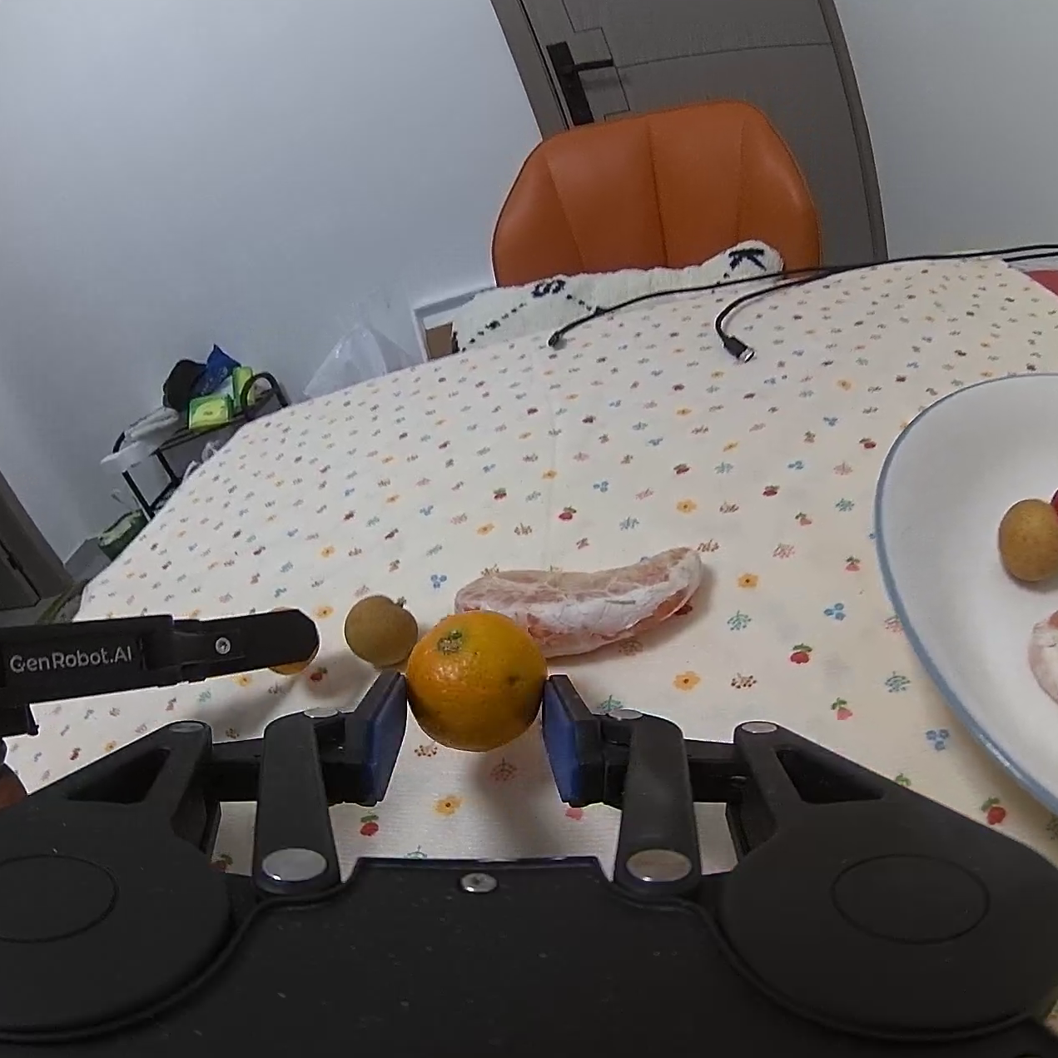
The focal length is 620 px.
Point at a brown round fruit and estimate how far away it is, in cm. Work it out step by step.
Pixel: (379, 629)
Edge pixels: (364, 661), (396, 602)
Apparent size = sqrt((396 - 364)**2 + (661 - 602)**2) = 67 px
Actual size ~ 2.4 cm
Distance = focal length * actual size / apparent size = 620 * 2.4 / 67 = 22.2 cm
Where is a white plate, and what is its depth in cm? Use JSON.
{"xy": [944, 571], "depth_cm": 14.8}
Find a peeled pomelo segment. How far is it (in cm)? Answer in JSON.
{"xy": [578, 604], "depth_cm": 19.2}
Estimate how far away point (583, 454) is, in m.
0.305
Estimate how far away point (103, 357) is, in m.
1.872
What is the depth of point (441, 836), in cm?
16.3
